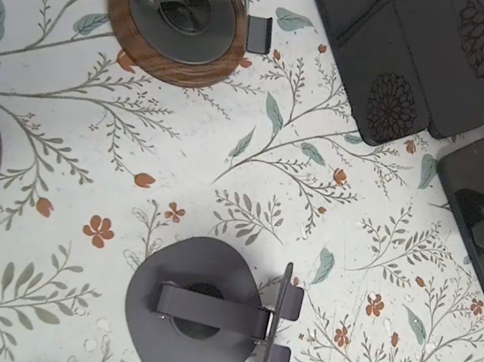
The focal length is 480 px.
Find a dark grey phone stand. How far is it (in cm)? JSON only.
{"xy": [201, 319], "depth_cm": 28.3}
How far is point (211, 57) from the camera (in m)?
0.324
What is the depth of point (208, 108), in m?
0.328
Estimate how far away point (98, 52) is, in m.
0.302
